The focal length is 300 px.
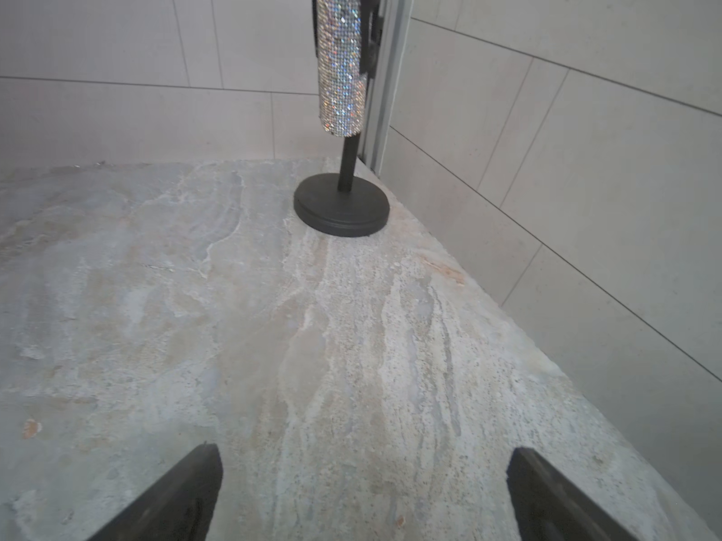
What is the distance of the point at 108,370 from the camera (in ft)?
0.632

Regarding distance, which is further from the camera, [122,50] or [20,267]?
[122,50]

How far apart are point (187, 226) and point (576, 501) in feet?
1.113

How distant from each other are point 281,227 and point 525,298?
26.7 cm

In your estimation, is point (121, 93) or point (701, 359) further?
point (121, 93)

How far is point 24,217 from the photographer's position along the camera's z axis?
11.18 inches

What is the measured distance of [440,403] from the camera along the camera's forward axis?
20.7 centimetres

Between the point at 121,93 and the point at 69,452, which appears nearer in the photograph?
the point at 69,452

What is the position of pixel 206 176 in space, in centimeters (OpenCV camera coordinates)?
(-19.1, -10.8, 38.2)

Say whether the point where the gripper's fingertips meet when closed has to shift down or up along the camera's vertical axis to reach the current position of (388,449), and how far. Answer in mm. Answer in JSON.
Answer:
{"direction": "down", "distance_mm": 48}

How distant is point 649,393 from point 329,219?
304mm

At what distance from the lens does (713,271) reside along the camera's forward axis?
188mm

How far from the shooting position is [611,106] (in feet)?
0.749

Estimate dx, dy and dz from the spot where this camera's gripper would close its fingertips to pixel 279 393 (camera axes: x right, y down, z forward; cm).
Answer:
(-5.5, 2.1, 10.4)

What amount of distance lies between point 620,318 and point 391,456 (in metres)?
0.210

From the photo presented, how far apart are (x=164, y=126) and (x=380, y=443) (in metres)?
0.417

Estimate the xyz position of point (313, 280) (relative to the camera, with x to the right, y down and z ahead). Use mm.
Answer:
(-43, 9, 278)

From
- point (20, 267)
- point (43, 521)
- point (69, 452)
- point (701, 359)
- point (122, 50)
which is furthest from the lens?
point (122, 50)

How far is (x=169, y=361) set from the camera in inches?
7.97

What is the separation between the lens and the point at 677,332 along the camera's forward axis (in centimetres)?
20.7

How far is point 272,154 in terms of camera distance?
452mm

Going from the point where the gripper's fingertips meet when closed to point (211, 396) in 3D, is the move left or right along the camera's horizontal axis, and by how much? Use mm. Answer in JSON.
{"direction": "left", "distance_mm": 96}

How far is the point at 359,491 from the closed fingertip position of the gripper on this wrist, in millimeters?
92

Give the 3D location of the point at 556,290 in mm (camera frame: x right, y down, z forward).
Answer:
(185, 18, 285)

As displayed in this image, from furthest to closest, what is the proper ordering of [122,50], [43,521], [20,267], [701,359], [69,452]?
[122,50], [20,267], [701,359], [69,452], [43,521]

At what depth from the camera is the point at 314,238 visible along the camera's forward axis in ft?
1.055

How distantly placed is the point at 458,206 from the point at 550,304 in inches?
5.94
